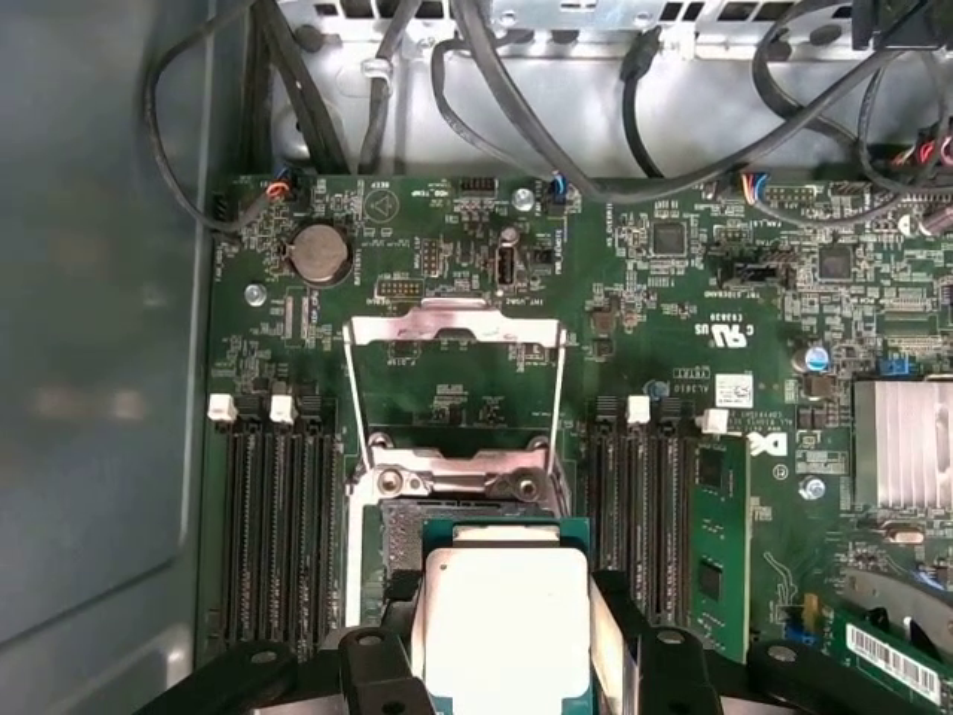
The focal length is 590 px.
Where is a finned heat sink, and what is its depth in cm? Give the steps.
Pixel: (901, 438)
Edge pixels: (903, 382), (903, 508)
Apparent span = 508 - 382 = 126 px
Actual span ~ 4.1 cm
Distance = focal length * actual span / apparent span = 590 * 4.1 / 126 = 19.2 cm
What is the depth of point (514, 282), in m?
0.196
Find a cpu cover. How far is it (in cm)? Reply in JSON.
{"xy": [454, 326], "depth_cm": 20.5}
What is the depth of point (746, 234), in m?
0.207
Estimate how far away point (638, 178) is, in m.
0.209
